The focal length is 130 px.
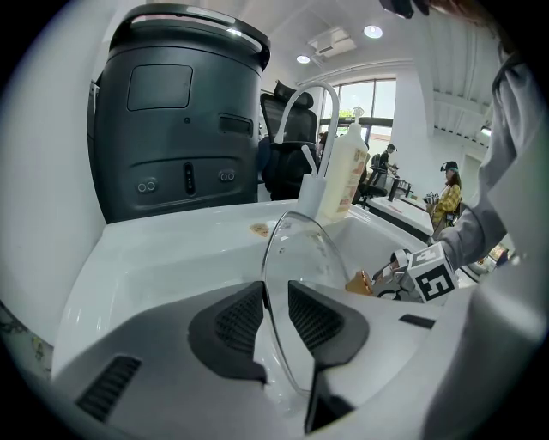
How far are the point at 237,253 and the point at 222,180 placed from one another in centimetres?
26.5

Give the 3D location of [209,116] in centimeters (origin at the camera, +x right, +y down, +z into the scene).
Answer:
(-17.4, -27.3, 26.9)

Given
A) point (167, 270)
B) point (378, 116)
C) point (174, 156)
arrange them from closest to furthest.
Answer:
point (167, 270) → point (174, 156) → point (378, 116)

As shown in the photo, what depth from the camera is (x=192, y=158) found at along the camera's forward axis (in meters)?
0.292

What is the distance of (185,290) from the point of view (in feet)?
0.545

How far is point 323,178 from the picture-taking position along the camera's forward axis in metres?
0.271

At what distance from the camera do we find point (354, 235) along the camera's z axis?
380 mm

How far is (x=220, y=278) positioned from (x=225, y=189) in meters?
0.287

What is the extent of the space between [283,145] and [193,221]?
461 mm

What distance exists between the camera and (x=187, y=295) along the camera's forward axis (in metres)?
0.165

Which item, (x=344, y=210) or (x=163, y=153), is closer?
(x=163, y=153)

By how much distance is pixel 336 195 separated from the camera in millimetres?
328

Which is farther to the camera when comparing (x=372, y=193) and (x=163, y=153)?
(x=372, y=193)

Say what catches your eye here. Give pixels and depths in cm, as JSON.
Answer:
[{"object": "lid", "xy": [292, 249], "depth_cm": 26.6}, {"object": "white soap bottle", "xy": [343, 171], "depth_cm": 29.8}, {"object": "curved faucet", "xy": [334, 116], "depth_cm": 21.3}, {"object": "large black appliance", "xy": [171, 119], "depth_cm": 21.3}]

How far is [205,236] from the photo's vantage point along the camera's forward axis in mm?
213

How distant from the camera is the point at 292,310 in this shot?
0.098 metres

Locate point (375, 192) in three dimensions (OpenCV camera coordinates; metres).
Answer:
(1.579, -0.423, 1.717)

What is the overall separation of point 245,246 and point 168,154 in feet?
0.987
